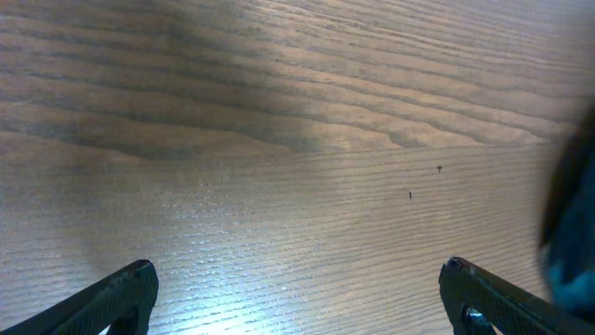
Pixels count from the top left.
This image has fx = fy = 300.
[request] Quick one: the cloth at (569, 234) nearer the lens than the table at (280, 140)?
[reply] No.
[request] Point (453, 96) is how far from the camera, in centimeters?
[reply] Roughly 25.7 centimeters.
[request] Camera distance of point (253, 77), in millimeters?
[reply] I'd say 187 millimeters.
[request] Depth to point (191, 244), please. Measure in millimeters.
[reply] I'd estimate 165 millimeters.
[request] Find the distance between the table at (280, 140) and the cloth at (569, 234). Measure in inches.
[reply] Roughly 11.8 inches in a straight line.
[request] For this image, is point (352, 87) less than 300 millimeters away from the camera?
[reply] Yes.
